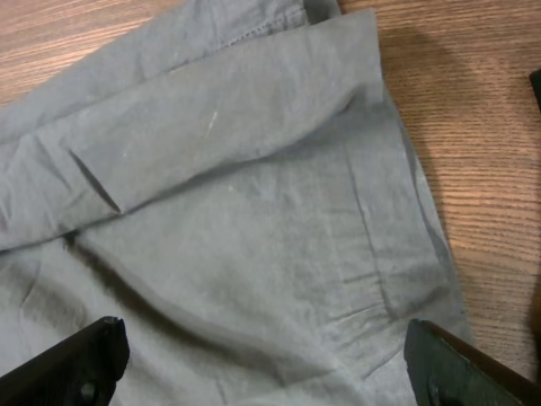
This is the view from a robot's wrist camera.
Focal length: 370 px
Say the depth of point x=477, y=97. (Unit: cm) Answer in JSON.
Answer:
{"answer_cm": 18}
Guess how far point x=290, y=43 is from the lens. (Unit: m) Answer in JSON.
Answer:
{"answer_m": 0.19}
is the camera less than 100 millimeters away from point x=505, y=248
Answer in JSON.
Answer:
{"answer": false}
